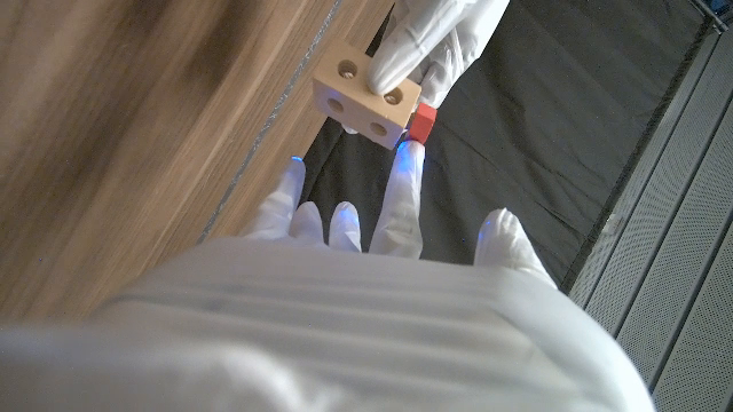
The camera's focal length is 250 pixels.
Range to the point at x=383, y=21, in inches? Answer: Approx. 26.4 inches
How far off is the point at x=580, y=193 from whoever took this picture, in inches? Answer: Approx. 29.1 inches
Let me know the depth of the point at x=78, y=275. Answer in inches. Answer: Approx. 9.0 inches
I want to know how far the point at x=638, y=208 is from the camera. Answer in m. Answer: Approx. 1.392 metres
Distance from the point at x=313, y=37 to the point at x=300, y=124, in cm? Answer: Approx. 16.5 centimetres
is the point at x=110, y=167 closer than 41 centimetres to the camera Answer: Yes
